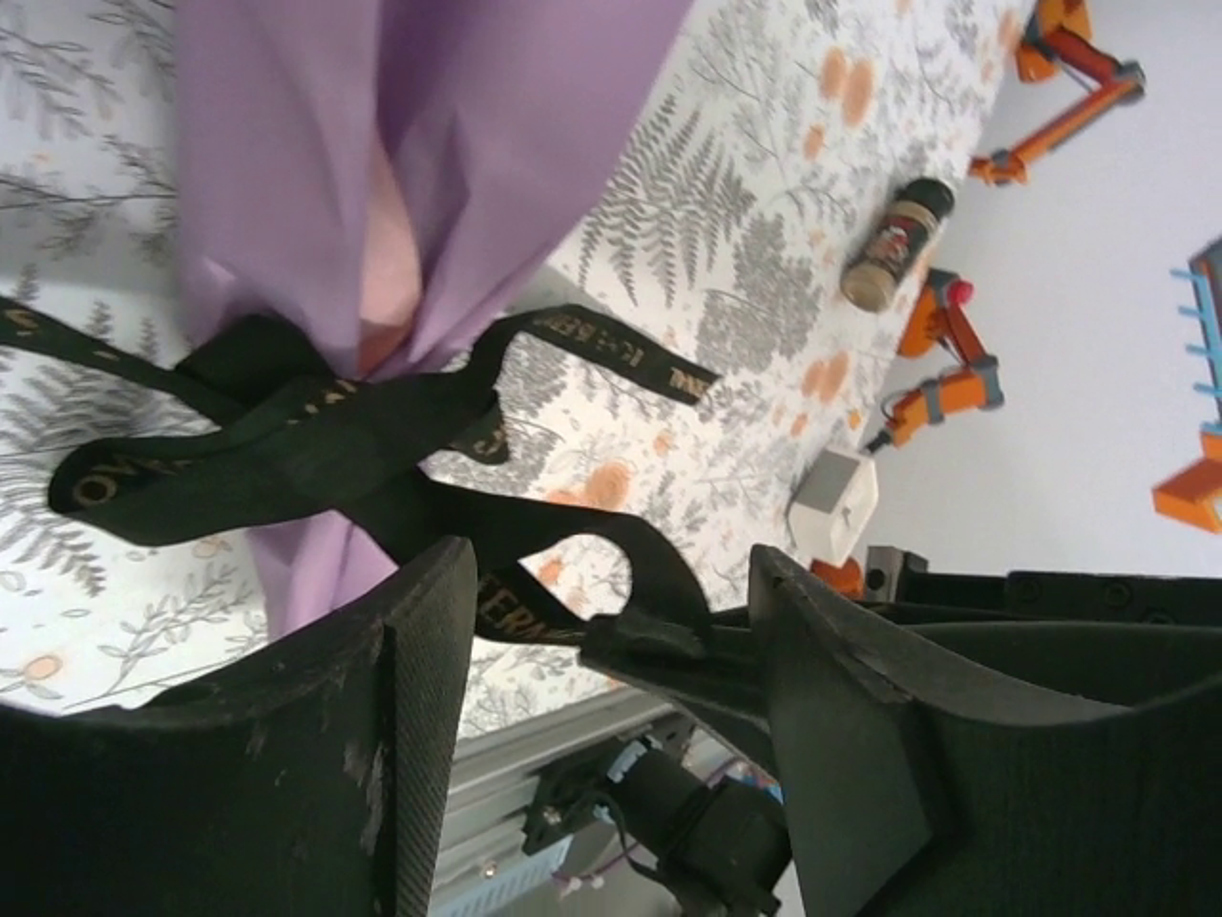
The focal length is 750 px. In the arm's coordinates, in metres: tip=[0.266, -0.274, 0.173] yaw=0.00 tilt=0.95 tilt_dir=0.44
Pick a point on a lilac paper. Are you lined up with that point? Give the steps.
Lilac paper: pixel (503, 104)
Spot straight below the gripper: (354, 431)
Offset right in the picture: about 0.057 m
Offset up in the picture: about 0.075 m
Picture right, in the arm's axes = (cos(yaw), sin(yaw)) = (cos(0.00), sin(0.00)) = (1.000, 0.000)
Picture up, in the arm's axes = (-sin(yaw), cos(yaw)) = (0.000, 1.000)
Move = offset right * picture right + offset up * picture up = 0.057 * (1.000, 0.000) + 0.075 * (0.000, 1.000) = (0.057, 0.075) m
Target = tip + move = (0.266, -0.274) + (0.057, 0.075) = (0.323, -0.199) m
Distance to move = sqrt(0.057^2 + 0.075^2) = 0.094 m
Lined up (within 0.02 m)? 0.094 >= 0.02, so no
